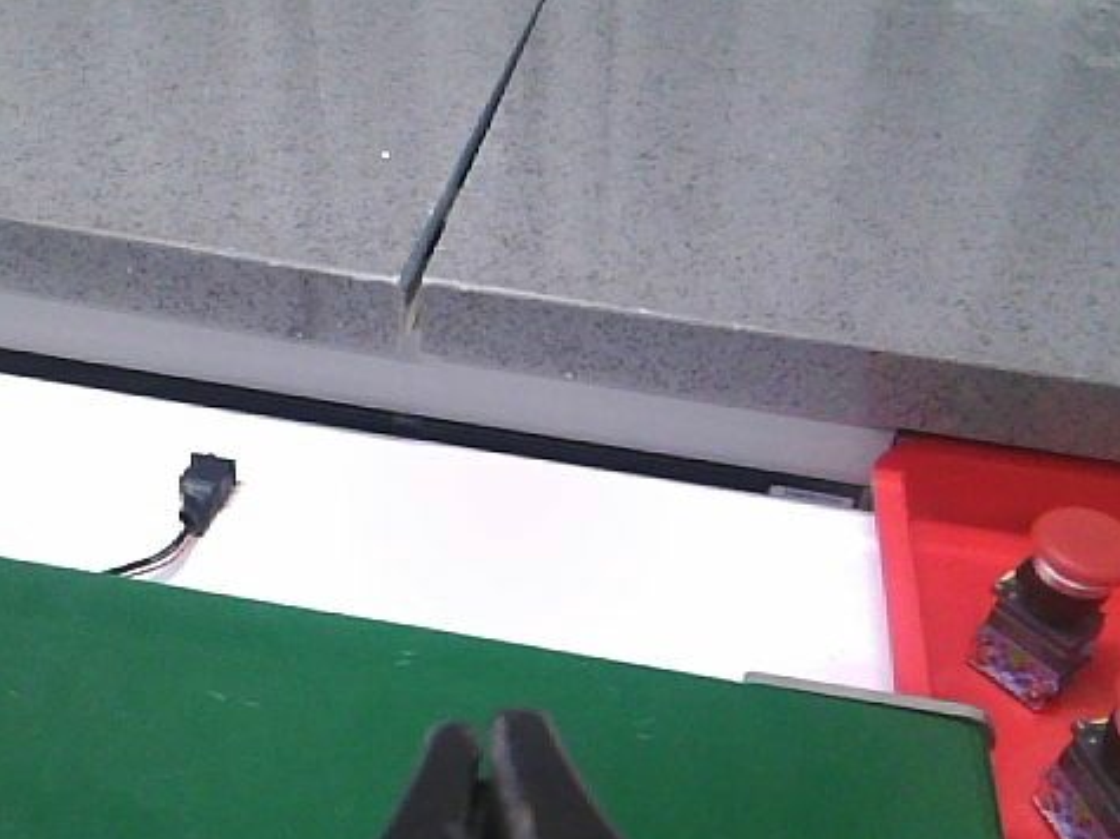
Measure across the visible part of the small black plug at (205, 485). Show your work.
Physical size: about 3.4 cm
Opposite edges: (186, 524), (219, 459)
Size in the image = sqrt((219 - 186)^2 + (524 - 459)^2) = 73 px
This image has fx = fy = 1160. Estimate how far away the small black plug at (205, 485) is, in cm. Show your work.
Depth = focal length * physical size / size in the image = 1160 * 3.4 / 73 = 54.0 cm
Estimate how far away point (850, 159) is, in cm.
59.9
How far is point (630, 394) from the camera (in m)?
0.528
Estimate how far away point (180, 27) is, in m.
0.673
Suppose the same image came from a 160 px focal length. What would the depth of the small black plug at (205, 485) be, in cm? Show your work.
Depth = focal length * physical size / size in the image = 160 * 3.4 / 73 = 7.5 cm
